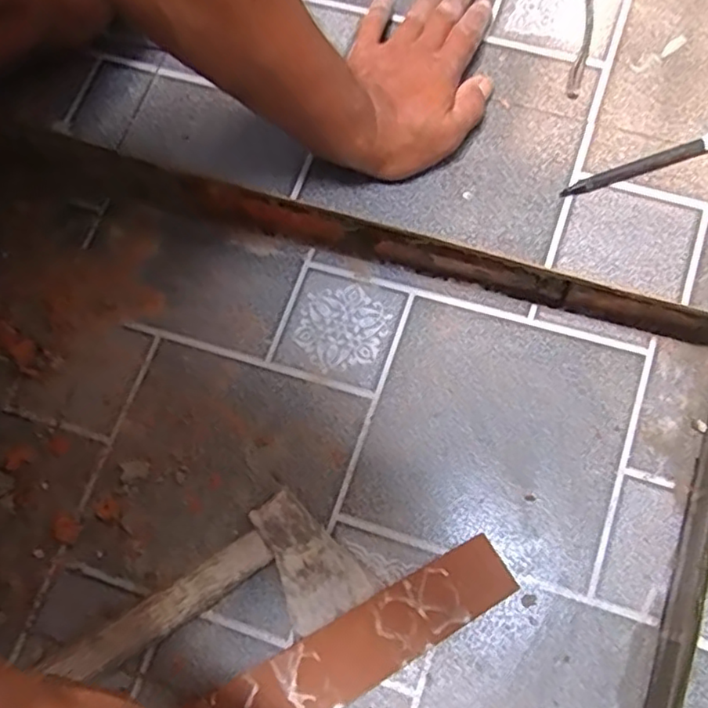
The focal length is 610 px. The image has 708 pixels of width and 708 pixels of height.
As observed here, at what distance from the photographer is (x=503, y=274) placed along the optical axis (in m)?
0.495

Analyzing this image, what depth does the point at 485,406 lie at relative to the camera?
47.9 cm

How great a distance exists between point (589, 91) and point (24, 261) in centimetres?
50.9

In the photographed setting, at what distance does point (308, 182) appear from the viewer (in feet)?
1.585

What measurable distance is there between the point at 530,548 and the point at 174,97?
1.514ft

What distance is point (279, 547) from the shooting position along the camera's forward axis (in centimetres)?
43.7

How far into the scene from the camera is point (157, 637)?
441 mm

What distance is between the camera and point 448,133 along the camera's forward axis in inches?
17.81

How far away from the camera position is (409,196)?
0.474 m

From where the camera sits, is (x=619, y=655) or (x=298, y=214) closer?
(x=619, y=655)

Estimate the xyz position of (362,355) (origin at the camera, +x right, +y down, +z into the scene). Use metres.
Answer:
(0.008, 0.003, 0.510)

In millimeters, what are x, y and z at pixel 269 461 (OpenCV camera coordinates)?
(-68, 88, 489)

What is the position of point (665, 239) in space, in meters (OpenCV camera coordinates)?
(0.226, -0.082, 0.436)

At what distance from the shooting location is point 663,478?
1.439ft

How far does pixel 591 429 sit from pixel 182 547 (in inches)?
13.13

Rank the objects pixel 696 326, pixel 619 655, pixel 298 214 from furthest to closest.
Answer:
pixel 298 214 > pixel 696 326 > pixel 619 655

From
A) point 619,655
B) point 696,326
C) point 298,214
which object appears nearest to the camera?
point 619,655

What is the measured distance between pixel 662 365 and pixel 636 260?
3.68 inches

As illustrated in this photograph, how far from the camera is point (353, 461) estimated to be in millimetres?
480

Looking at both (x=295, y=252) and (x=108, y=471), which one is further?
(x=295, y=252)

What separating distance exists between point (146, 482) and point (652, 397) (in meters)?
0.408

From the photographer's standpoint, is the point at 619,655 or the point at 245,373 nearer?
the point at 619,655

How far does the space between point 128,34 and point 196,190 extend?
0.428 feet
